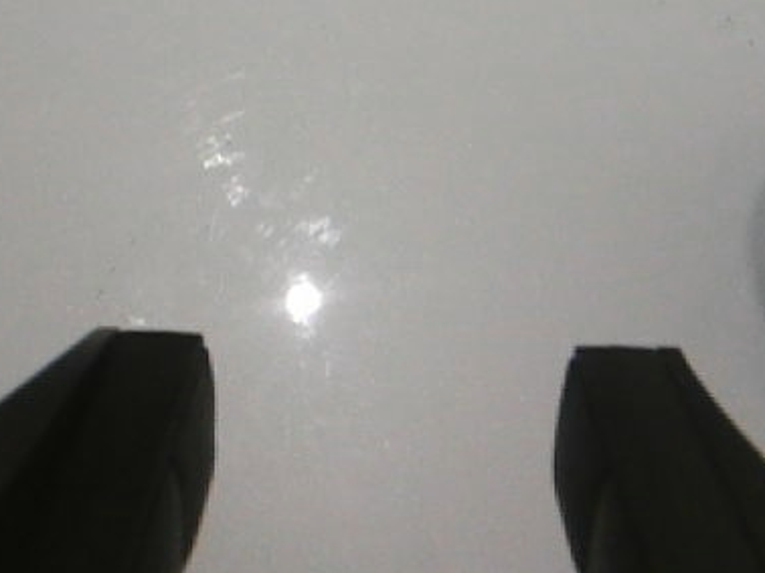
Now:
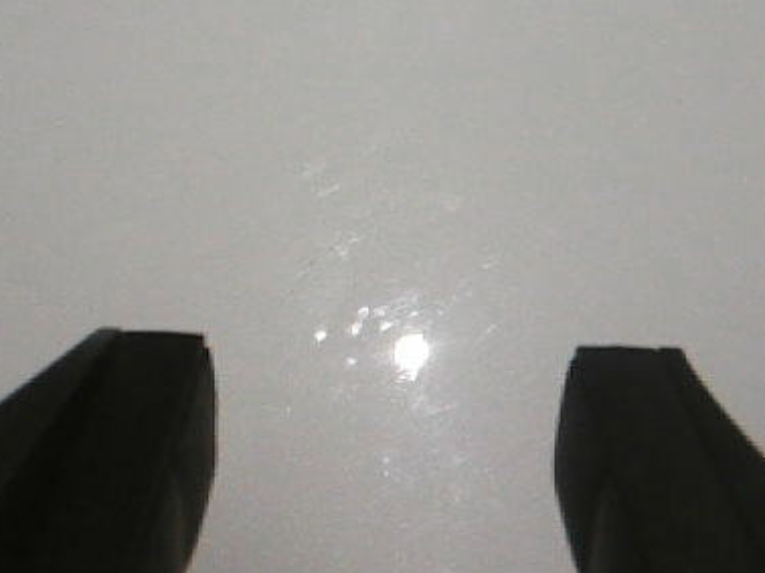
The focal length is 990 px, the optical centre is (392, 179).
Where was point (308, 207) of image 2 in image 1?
[219, 95]
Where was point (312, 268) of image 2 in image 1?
[224, 149]
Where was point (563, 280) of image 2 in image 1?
[456, 159]
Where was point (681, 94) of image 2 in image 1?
[564, 0]
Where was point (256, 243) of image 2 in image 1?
[169, 127]
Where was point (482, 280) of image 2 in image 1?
[382, 160]
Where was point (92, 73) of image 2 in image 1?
out of view
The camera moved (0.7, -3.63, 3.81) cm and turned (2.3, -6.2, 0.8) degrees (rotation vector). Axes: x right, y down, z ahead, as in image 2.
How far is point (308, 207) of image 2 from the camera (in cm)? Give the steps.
Same point in image 1: (219, 95)
Lens distortion: small
Corrected for the turn = (219, 95) rotated by (-2.3, 6.2, -0.8) degrees = (327, 137)
Disparity in y = 137 - 207 = -70 px
Pixels from centre = 137 - 179 = -42 px
Depth = (focal length × move down - pixels from centre × move ahead) / disparity = (990 × (-3.63) - (-42) × 3.81) / (-70) = (-3593.7 - (-160.02)) / (-70) = -3433.68 / (-70) = 49.1 cm
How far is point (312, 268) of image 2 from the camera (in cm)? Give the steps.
Same point in image 1: (224, 149)
Lens distortion: small
Corrected for the turn = (224, 149) rotated by (-2.3, 6.2, -0.8) degrees = (333, 190)
Disparity in y = 190 - 268 = -78 px
Pixels from centre = 190 - 179 = 11 px
Depth = (focal length × move down - pixels from centre × move ahead) / disparity = (990 × (-3.63) - 11 × 3.81) / (-78) = (-3593.7 - 41.91) / (-78) = -3635.61 / (-78) = 46.6 cm
